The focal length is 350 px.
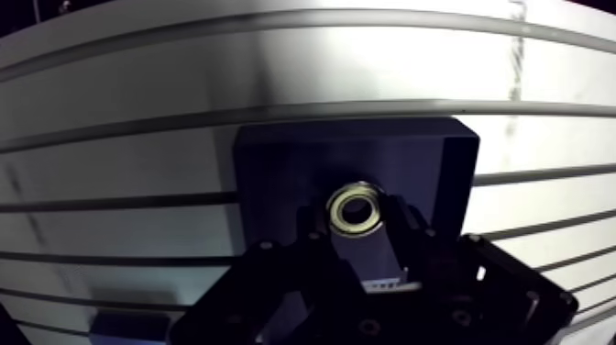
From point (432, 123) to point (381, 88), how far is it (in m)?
0.033

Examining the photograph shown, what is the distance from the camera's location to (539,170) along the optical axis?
0.210 metres

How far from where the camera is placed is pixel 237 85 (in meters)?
0.178

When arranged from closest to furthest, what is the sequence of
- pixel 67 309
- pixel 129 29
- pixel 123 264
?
pixel 129 29, pixel 123 264, pixel 67 309

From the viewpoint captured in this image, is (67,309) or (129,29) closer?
(129,29)

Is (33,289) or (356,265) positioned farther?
(33,289)

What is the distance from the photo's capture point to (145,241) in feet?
0.737

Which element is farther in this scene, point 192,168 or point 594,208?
point 594,208

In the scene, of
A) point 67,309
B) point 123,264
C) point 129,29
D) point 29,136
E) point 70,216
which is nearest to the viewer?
point 129,29

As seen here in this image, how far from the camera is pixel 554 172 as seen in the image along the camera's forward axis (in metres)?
0.211

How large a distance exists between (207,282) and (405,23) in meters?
0.213

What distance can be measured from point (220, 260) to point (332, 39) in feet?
0.530

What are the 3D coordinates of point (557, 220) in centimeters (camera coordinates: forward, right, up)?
(22.9, 21.7, -3.7)

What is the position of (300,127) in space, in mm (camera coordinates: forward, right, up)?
(177, 3, 24)

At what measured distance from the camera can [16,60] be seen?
161 millimetres

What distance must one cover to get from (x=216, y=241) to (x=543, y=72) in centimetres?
24.0

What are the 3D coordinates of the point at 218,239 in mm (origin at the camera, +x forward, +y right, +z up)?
(224, -50, -41)

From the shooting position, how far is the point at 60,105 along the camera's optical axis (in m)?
0.178

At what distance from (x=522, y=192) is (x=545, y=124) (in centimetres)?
5.3

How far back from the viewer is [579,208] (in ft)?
0.738

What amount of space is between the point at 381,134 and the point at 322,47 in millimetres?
53

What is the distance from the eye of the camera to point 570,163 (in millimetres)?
205

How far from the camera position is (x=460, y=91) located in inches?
7.13
